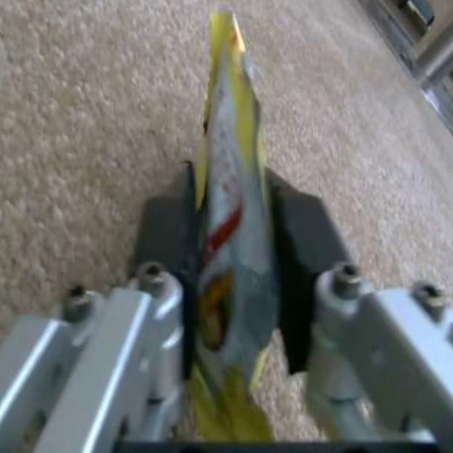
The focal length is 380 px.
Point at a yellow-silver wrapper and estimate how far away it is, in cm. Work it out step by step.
Location: (229, 119)
Opposite edges: (198, 226), (273, 225)
Apparent size = sqrt((273 - 198)^2 + (226 - 225)^2) = 75 px
True size ≈ 2.2 cm
Distance from the camera = focal length * true size / apparent size = 380 * 2.2 / 75 = 11.1 cm
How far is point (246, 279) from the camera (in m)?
0.101
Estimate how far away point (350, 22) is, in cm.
64.0
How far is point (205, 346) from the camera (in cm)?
10.3
